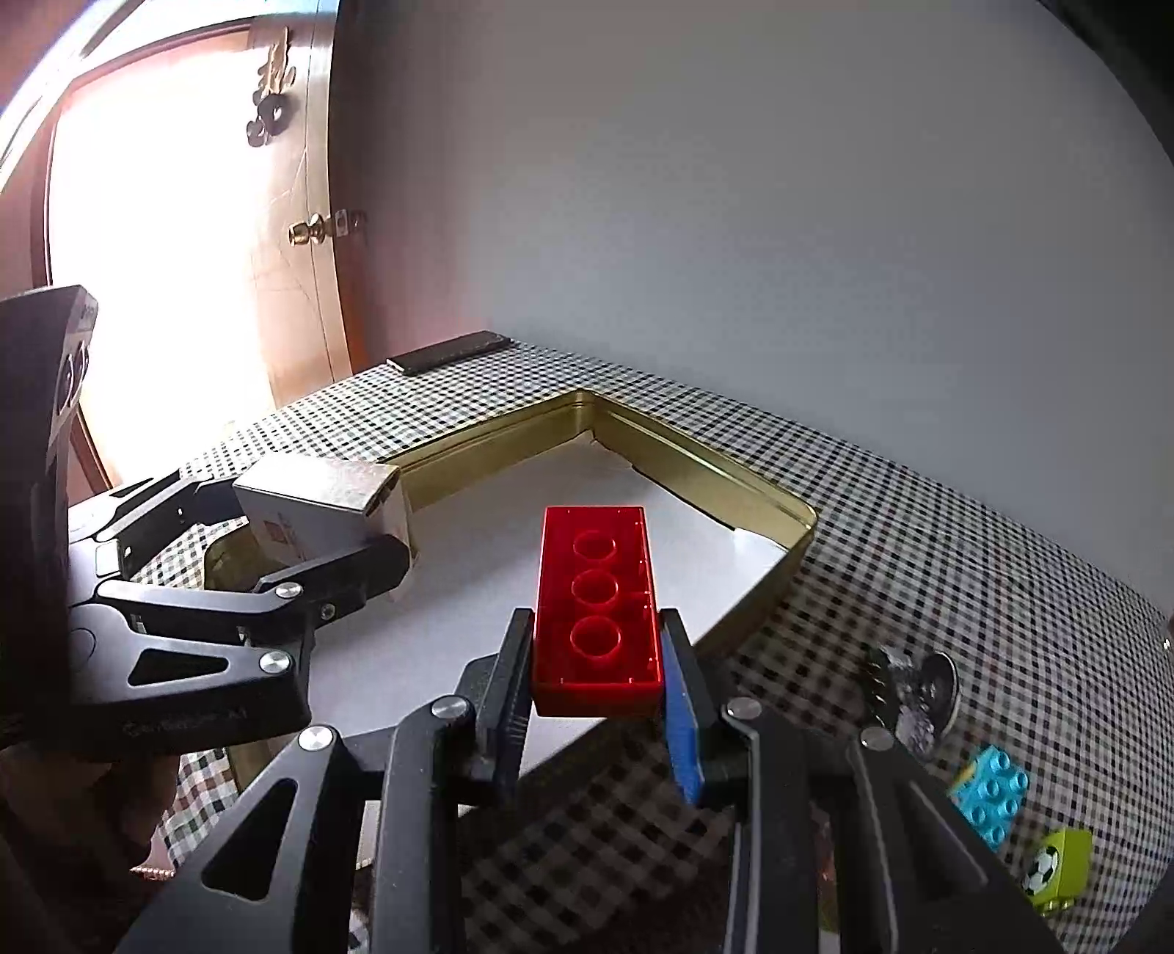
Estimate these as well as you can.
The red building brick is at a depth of 11.3 centimeters.
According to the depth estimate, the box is 12.8 centimeters from the camera.
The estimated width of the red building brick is 3.1 centimeters.
